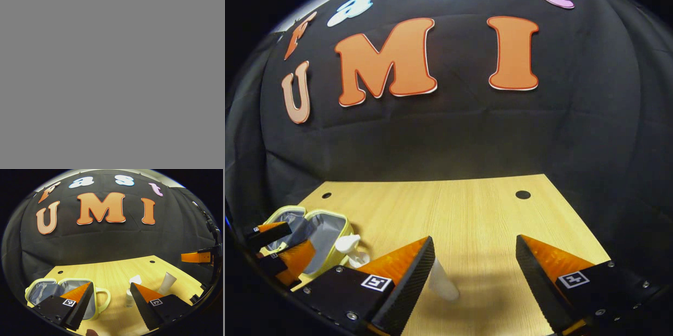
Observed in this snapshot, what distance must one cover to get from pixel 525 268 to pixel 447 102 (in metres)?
0.503

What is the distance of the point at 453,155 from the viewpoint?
60.9 cm

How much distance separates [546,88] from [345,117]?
0.700m

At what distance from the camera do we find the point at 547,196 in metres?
0.491

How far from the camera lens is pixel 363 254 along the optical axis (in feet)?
0.794

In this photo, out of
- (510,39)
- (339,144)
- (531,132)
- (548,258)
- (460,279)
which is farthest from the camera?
(339,144)

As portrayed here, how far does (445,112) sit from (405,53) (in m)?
0.252

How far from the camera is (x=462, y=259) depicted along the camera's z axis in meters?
0.347

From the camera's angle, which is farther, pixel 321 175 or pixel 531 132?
pixel 321 175

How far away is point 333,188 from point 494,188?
0.742 metres

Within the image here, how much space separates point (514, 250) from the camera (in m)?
0.340

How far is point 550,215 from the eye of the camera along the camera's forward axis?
417mm

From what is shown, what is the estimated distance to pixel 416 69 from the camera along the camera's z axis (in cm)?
43.5

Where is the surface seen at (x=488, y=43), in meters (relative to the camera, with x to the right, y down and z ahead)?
(0.099, -0.405, 0.373)

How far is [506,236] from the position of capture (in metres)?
0.385

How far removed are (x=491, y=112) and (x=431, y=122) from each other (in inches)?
7.67

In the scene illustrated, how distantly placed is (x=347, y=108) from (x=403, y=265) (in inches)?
24.36

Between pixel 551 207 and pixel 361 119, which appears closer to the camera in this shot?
pixel 551 207

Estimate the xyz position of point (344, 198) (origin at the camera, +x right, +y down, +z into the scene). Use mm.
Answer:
(-442, 146, 638)

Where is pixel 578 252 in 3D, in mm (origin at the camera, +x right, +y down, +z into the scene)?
(285, 225, 274)

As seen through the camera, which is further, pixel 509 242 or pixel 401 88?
pixel 401 88

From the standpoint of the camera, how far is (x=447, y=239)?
415 mm

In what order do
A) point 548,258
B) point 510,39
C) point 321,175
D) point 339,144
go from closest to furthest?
point 548,258
point 510,39
point 339,144
point 321,175
